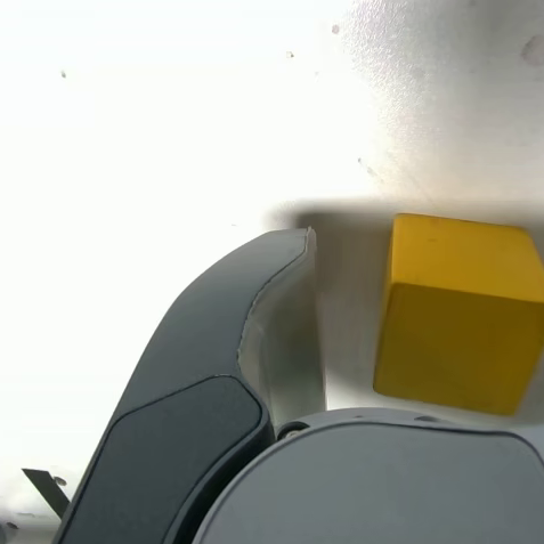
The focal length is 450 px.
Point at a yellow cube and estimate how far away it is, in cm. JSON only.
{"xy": [471, 305], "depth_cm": 10.8}
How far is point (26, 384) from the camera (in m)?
0.230
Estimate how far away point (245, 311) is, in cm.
8.8
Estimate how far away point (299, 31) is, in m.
0.118
